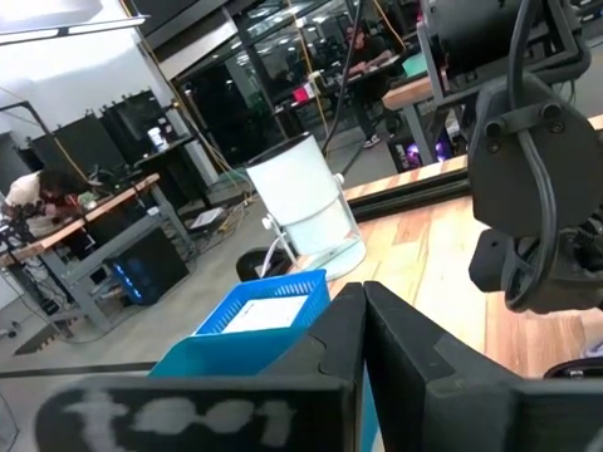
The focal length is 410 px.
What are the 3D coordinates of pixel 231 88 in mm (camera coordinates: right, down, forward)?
(-824, -1646, 4952)

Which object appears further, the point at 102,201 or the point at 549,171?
the point at 102,201

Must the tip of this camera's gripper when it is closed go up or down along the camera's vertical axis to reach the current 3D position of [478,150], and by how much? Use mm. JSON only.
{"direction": "up", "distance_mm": 59}

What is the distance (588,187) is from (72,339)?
12.653 feet

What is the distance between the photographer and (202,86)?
5063 mm

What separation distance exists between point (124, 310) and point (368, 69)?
292.3 cm

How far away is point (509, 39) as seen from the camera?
0.229m

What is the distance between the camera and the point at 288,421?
35mm

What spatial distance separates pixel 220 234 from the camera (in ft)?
13.424

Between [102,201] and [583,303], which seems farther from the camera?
[102,201]

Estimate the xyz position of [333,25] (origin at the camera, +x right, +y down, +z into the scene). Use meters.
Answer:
(0.336, -2.059, 4.176)

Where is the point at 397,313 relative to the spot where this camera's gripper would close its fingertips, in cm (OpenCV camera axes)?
(0.2, -0.3, -2.6)

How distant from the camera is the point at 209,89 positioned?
504.8 centimetres

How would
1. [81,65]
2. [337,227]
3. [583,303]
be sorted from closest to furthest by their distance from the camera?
[583,303], [337,227], [81,65]

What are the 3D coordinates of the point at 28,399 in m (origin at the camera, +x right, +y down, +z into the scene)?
(-1.776, 1.136, 2.742)

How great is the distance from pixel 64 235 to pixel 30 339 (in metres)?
1.533

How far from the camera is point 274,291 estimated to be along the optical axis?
1.765 ft

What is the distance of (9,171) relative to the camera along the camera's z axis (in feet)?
12.098

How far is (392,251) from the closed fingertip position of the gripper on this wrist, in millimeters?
475

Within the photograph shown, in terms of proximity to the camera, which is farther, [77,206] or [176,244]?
[176,244]

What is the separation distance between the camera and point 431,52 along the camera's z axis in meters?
0.252

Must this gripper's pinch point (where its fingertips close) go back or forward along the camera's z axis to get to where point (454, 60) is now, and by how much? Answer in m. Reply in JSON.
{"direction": "forward", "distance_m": 0.136}

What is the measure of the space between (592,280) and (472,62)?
147mm

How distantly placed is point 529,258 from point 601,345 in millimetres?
126

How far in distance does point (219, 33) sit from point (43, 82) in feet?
6.263

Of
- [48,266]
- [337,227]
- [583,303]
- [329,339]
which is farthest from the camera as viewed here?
[48,266]

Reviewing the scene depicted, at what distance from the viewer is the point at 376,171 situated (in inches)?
130.09
